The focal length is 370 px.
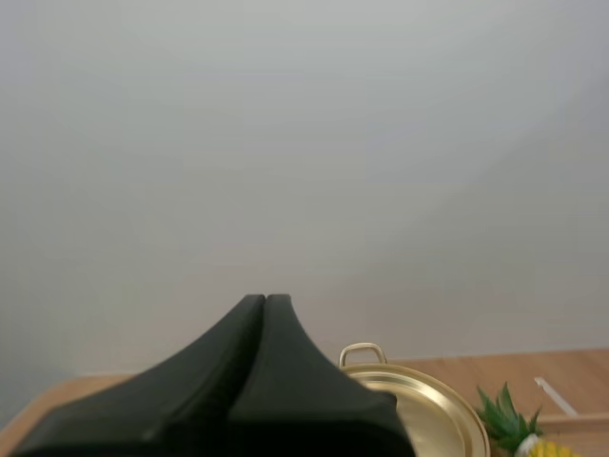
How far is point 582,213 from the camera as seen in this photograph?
1.615 ft

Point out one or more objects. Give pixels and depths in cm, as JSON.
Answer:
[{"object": "pot", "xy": [419, 410], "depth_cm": 37.1}]

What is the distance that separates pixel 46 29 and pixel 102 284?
318 mm

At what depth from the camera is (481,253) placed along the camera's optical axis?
0.503 meters

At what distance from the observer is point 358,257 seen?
1.644 ft

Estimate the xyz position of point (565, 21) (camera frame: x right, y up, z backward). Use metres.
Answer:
(0.304, 0.246, -0.438)

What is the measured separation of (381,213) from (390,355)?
21.1 centimetres

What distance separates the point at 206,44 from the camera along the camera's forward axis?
17.08 inches

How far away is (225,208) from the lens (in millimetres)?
481

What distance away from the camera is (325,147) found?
1.528ft

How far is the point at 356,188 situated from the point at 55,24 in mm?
403

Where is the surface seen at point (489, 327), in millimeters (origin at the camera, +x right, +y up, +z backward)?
(256, -144, -528)

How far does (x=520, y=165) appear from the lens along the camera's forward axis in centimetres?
47.6

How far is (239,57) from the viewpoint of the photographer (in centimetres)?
43.8

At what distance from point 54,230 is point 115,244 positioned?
0.080 meters
